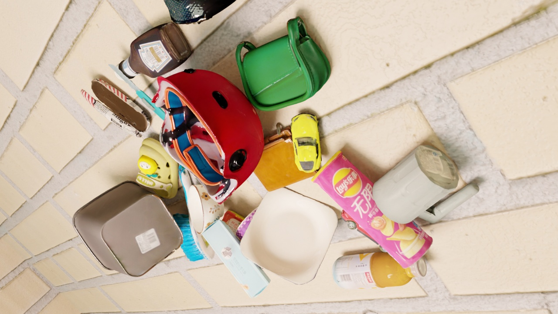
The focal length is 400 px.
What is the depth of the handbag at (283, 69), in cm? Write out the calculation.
Endpoints: (245, 93), (325, 54)
Real size: about 13.7 cm
Size in the image = sqrt((325 - 245)^2 + (93 - 54)^2) = 89 px
Depth = focal length * real size / size in the image = 400 * 13.7 / 89 = 61.6 cm
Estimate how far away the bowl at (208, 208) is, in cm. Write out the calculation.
Endpoints: (201, 185), (201, 233)
Real size: about 11.1 cm
Size in the image = 233 - 185 = 48 px
Depth = focal length * real size / size in the image = 400 * 11.1 / 48 = 92.5 cm
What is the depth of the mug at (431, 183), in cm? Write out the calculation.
Endpoints: (389, 218), (454, 163)
Real size: about 13.2 cm
Size in the image = sqrt((454 - 389)^2 + (218 - 163)^2) = 85 px
Depth = focal length * real size / size in the image = 400 * 13.2 / 85 = 62.1 cm
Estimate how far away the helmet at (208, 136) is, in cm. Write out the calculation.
Endpoints: (158, 77), (251, 174)
Real size: about 23.1 cm
Size in the image = sqrt((251 - 158)^2 + (174 - 77)^2) = 134 px
Depth = focal length * real size / size in the image = 400 * 23.1 / 134 = 69.0 cm
